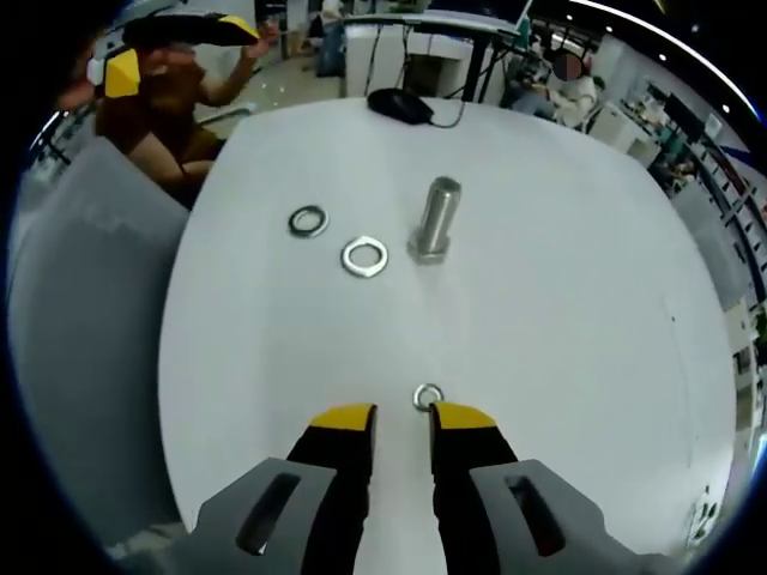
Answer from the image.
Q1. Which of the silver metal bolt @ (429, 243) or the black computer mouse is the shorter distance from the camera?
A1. silver metal bolt

